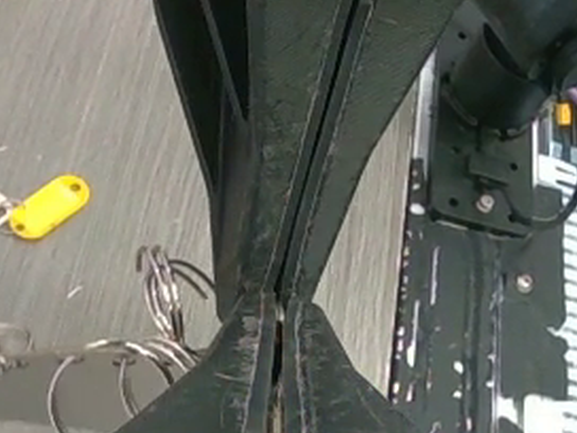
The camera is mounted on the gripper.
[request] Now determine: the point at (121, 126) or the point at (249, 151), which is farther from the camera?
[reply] the point at (121, 126)
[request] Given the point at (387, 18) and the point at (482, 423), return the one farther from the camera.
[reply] the point at (482, 423)
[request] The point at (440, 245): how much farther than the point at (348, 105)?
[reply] 369 millimeters
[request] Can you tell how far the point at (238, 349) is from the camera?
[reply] 113 millimeters
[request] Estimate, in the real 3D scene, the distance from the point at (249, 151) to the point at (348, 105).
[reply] 20 millimeters
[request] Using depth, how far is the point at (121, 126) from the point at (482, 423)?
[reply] 267 millimeters
